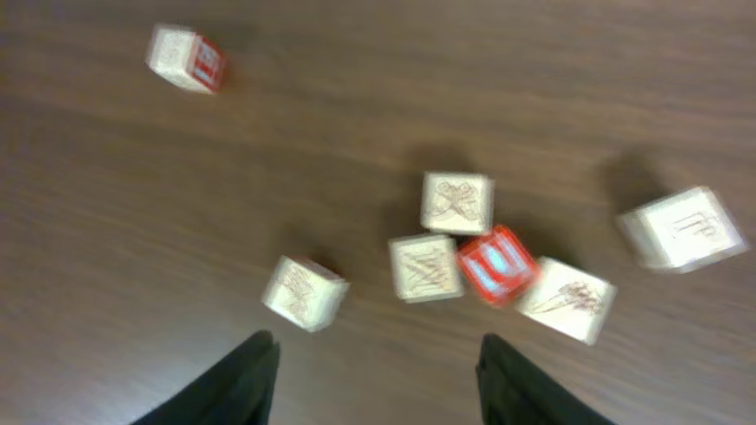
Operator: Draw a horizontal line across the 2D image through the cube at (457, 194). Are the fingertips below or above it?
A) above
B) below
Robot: B)
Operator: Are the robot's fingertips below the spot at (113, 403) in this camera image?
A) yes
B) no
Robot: B)
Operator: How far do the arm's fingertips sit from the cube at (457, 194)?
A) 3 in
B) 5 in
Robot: B)
